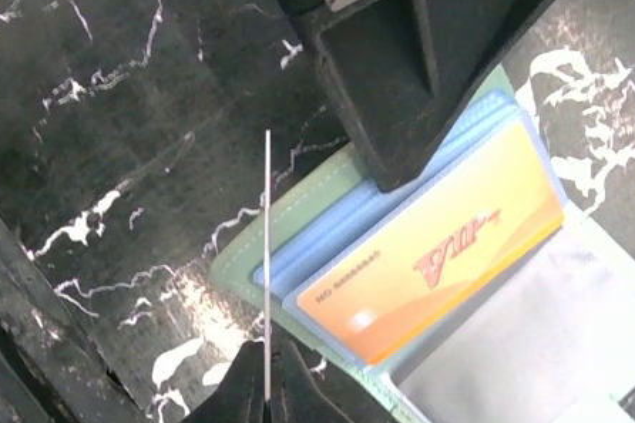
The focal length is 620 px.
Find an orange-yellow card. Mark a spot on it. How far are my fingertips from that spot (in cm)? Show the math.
Where the fingertips would meet: at (268, 353), depth ≈ 14.9 cm
Orange-yellow card: at (486, 210), depth ≈ 19.7 cm
Ahead = object depth − fingertip depth = 19.7 − 14.9 = 4.8 cm
Right of the fingertips ≈ 6.9 cm
Down from the fingertips ≈ -4.0 cm
Distance = √(ahead² + right² + down²) = √(4.8² + 6.9² + (-4.0)²) = 9.3 cm
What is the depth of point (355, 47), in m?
0.137
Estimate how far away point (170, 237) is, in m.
0.241
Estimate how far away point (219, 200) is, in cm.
23.9
